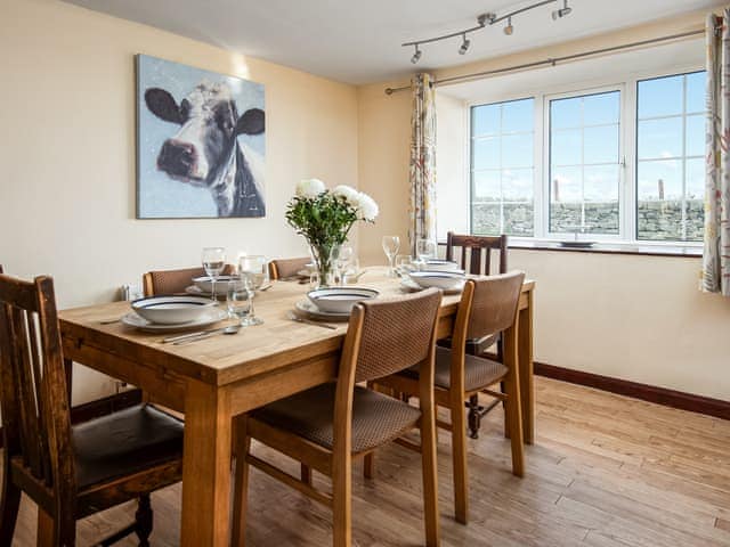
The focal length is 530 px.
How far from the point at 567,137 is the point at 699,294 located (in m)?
1.50

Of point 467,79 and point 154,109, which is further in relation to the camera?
point 467,79

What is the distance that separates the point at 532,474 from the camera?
90.7 inches

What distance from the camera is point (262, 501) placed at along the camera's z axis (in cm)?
210

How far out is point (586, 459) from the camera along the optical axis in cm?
245

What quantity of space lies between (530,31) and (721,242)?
5.31 feet

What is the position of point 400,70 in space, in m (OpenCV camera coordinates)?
(0.27, -1.55, 4.06)

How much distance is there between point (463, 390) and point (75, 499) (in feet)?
4.22

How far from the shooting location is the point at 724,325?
9.68ft

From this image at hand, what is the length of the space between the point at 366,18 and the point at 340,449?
249cm

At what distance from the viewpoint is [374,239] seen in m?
4.57

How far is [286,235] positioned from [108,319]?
2.44m

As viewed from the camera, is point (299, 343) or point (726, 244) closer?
point (299, 343)

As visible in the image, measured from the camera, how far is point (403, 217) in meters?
4.37

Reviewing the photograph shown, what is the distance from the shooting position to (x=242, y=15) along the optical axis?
9.68 feet

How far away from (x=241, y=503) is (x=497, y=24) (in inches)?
113

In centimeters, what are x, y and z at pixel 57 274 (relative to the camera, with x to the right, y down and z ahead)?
(-161, 0, 279)

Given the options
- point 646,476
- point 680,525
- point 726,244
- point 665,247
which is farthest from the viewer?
point 665,247

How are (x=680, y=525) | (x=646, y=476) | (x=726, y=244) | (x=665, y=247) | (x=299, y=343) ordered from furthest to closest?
(x=665, y=247) → (x=726, y=244) → (x=646, y=476) → (x=680, y=525) → (x=299, y=343)

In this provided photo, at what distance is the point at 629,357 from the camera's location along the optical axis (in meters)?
3.31

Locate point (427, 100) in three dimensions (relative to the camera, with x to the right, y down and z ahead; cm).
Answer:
(46, -128, 396)

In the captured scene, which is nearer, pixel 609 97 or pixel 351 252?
pixel 351 252

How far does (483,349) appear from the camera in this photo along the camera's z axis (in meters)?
2.64
